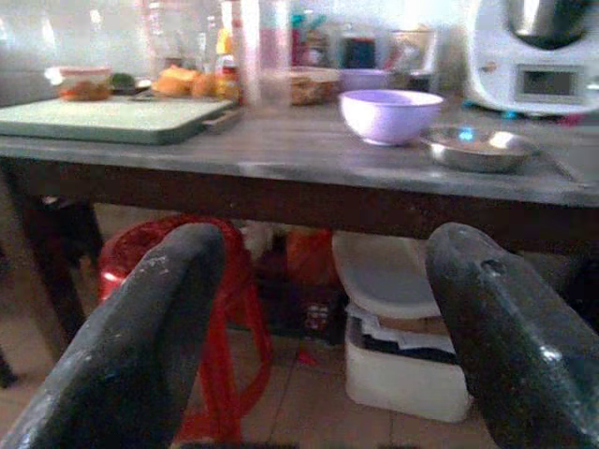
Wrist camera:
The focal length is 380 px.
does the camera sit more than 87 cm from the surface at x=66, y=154 No.
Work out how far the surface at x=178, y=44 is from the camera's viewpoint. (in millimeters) Somewhere near 831 mm.
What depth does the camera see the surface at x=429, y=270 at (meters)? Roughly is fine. Approximately 0.10 m.
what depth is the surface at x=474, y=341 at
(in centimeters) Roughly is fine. Roughly 8 cm.
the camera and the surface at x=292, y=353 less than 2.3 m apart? Yes.
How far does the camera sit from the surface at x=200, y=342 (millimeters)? The depth is 81 mm.
